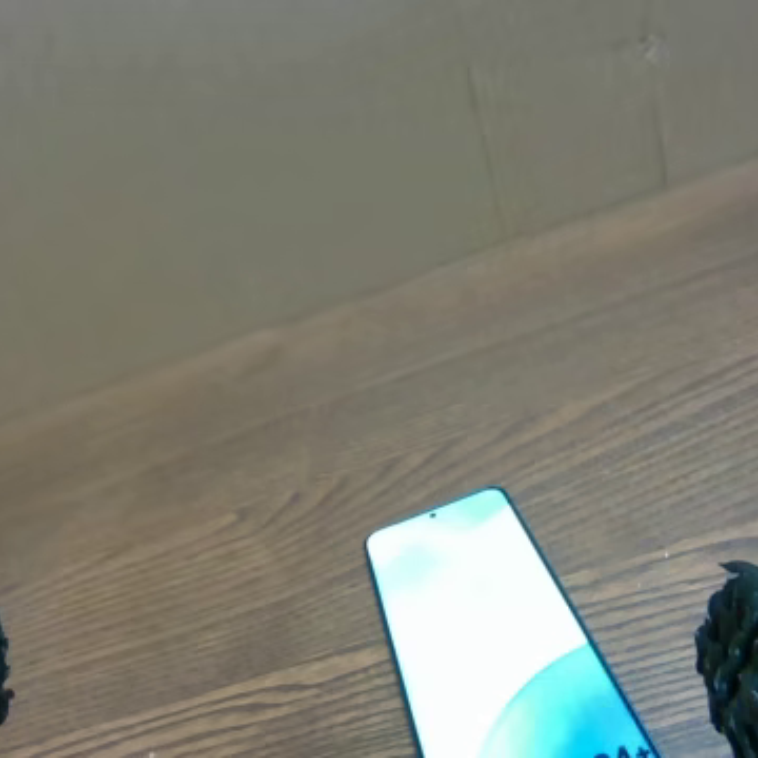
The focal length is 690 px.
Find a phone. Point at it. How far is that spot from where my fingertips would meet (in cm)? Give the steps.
Where the fingertips would meet: pixel (327, 622), depth ≈ 9.5 cm
Phone: pixel (512, 693), depth ≈ 24.7 cm
Ahead = object depth − fingertip depth = 24.7 − 9.5 = 15.2 cm
Right of the fingertips ≈ 6.6 cm
Down from the fingertips ≈ 8.0 cm
Distance = √(ahead² + right² + down²) = √(15.2² + 6.6² + 8.0²) = 18.4 cm
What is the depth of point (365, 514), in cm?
37.1
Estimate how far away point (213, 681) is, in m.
0.310
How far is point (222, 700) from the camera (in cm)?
30.0
